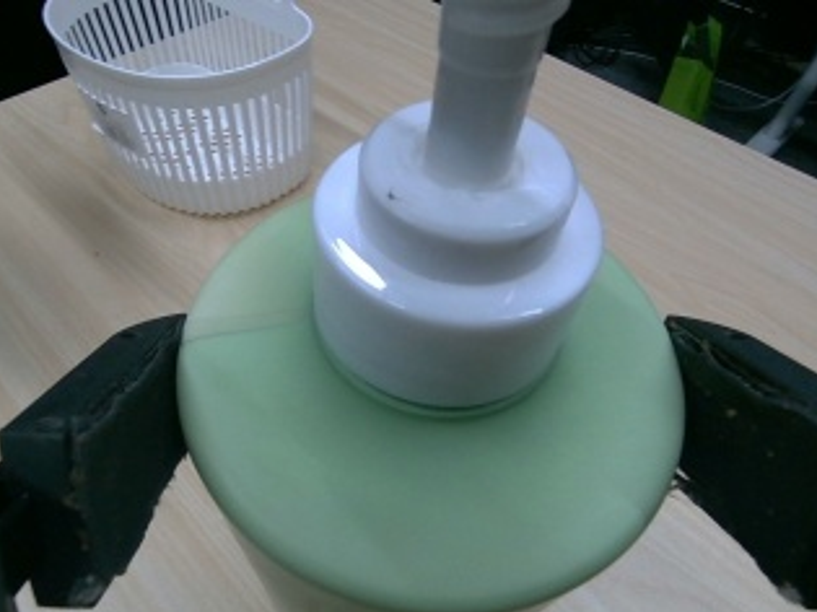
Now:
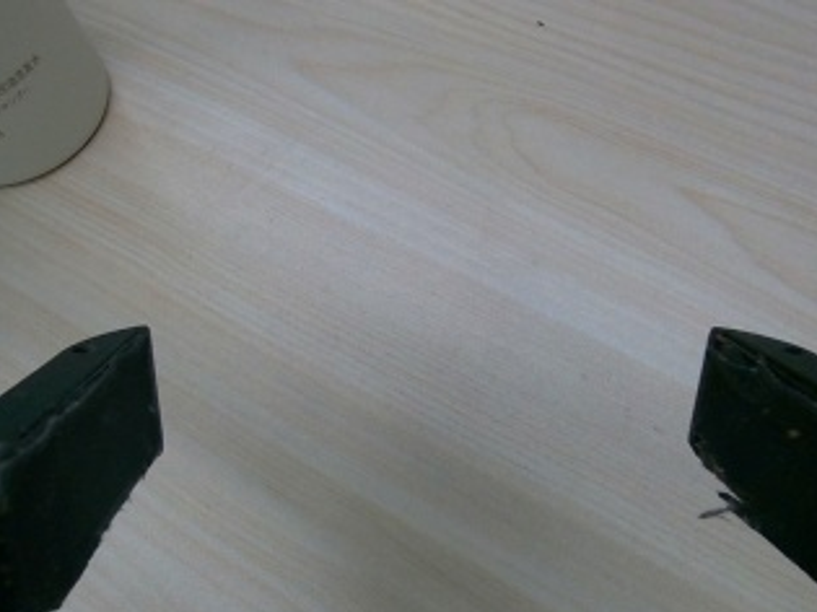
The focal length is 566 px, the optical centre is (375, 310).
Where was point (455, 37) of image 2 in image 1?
[730, 573]
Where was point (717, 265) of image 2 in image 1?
out of view
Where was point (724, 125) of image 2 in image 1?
out of view
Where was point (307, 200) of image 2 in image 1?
out of view
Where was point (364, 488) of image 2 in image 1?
out of view
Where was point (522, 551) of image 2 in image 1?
out of view
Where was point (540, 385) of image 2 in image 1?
out of view
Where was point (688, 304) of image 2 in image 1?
out of view
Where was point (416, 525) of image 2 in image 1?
out of view
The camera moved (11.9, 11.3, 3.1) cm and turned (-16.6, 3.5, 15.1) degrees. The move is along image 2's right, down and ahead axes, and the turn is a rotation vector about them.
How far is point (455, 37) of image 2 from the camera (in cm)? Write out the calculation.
In image 1: (730, 573)
Lens distortion: small
Corrected for the turn = (730, 573) rotated by (16.6, -3.5, -15.1) degrees = (694, 304)
Parallax in y = 304 - 37 = 267 px
Pixels from centre = 304 - 310 = -6 px
Depth = (focal length * move down - pixels from centre * move ahead) / parallax = (566 * 11.3 - (-6) * 3.1) / 267 = (6395.8 - (-18.6)) / 267 = 6414.4 / 267 = 24.0 cm
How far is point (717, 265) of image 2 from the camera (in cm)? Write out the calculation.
In image 1: out of view, so can't triangulate
Estimated depth ≈ 19.6 cm
